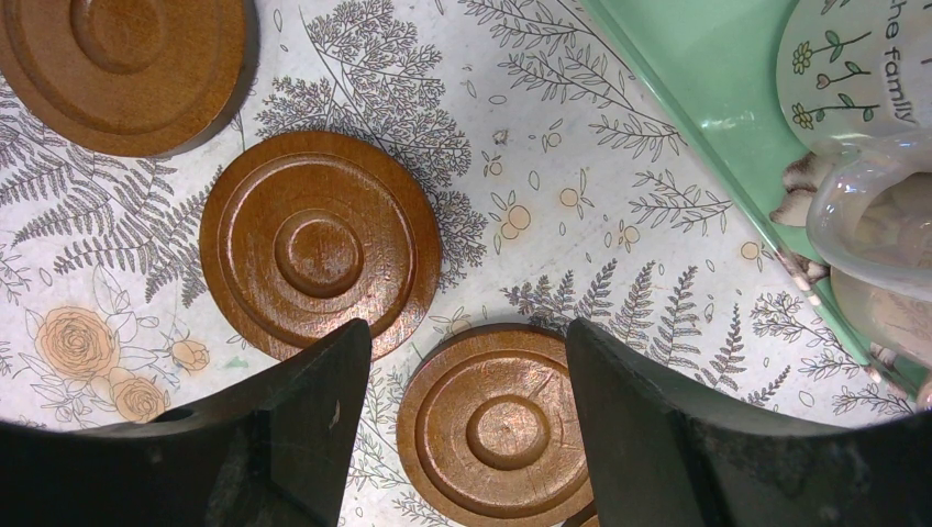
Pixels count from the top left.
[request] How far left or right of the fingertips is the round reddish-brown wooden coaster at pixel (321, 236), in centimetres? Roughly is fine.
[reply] Maybe 7 centimetres left.
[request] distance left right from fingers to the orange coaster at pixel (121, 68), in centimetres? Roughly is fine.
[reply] 15 centimetres left, roughly.
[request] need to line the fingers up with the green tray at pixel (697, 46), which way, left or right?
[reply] From what I can see, right.
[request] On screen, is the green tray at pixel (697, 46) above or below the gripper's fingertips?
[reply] The green tray at pixel (697, 46) appears above the gripper's fingertips in the image.
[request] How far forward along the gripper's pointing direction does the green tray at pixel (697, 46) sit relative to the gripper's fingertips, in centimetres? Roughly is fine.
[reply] Looks like 12 centimetres.
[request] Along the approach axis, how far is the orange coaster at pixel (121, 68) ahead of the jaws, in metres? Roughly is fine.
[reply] 0.11 metres in the pointing direction.
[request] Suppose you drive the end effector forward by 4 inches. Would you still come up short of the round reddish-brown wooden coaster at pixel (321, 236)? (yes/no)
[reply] No
